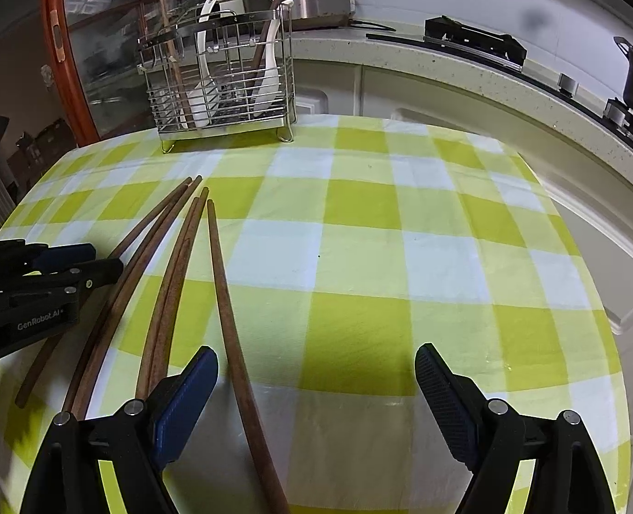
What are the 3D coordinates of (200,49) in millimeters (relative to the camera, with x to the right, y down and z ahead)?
(-106, -194, 194)

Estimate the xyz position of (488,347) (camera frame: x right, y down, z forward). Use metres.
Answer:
(0.099, 0.050, 0.134)

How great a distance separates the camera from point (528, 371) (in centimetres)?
12.1

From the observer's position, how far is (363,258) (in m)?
0.179

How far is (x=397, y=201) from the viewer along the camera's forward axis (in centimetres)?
21.7

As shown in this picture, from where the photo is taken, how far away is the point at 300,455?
0.104 m

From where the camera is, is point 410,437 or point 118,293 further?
point 118,293

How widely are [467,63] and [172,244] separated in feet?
1.290

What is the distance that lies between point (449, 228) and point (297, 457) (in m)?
0.182

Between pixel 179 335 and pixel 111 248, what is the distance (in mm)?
118

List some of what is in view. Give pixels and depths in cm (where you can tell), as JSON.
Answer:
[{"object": "white countertop", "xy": [408, 62], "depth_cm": 30.9}, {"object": "glass-fronted cabinet", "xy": [100, 55]}]

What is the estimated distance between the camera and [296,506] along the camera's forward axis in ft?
0.287

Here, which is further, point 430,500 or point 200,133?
point 200,133

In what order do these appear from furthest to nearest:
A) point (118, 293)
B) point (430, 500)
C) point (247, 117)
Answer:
point (247, 117) > point (118, 293) > point (430, 500)

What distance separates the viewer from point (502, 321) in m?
0.145

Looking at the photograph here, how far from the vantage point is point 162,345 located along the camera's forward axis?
0.449 feet

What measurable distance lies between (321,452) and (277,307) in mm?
82

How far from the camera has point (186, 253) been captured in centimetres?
18.3
